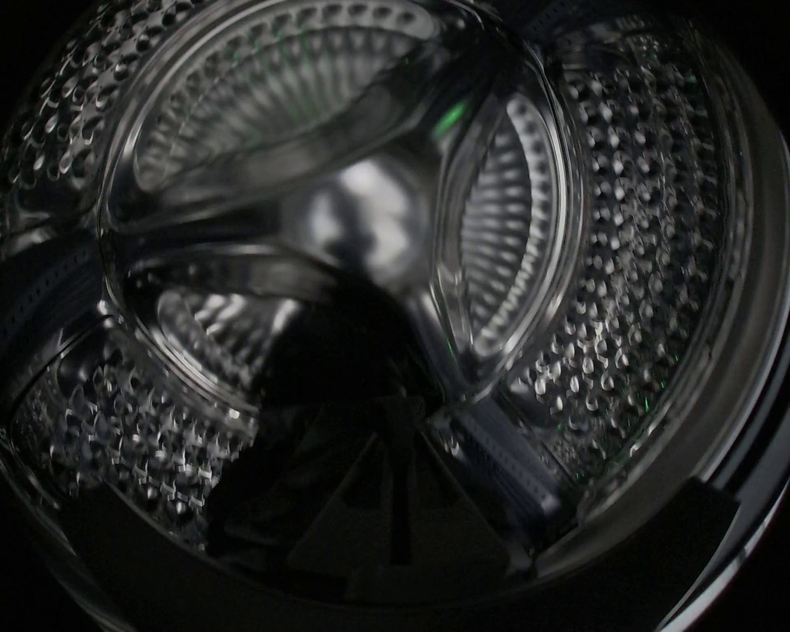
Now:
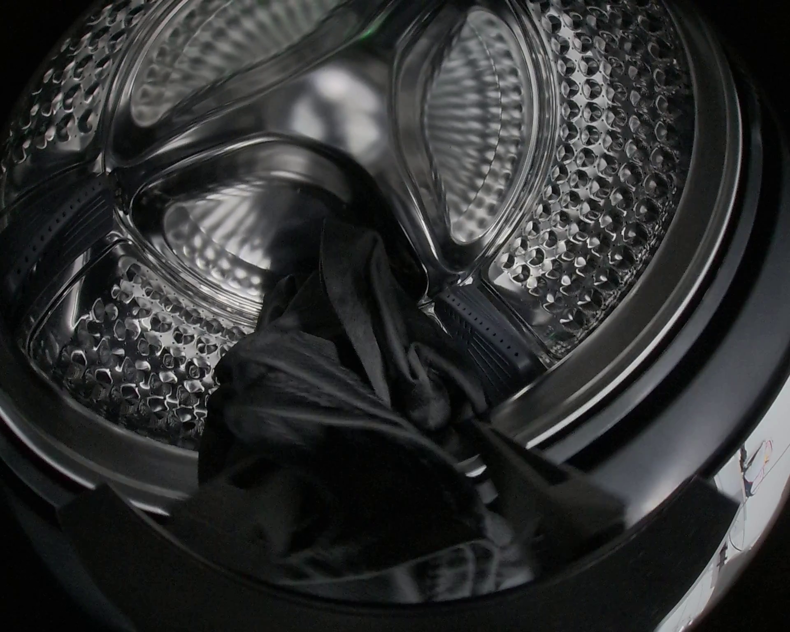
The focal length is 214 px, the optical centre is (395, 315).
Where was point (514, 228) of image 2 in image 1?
[536, 339]
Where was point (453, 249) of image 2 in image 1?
[473, 363]
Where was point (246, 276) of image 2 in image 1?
[242, 380]
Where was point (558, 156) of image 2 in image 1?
[584, 264]
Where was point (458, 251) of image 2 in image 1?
[478, 365]
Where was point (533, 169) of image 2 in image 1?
[558, 277]
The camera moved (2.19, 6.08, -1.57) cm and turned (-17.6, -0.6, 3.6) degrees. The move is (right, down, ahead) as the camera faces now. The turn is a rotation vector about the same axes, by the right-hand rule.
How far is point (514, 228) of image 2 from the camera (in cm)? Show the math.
Same point in image 1: (536, 339)
Lens distortion: too large to triangulate
Depth ≈ 25.4 cm
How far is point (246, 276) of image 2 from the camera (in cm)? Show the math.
Same point in image 1: (242, 380)
Lens distortion: too large to triangulate
Depth ≈ 22.1 cm
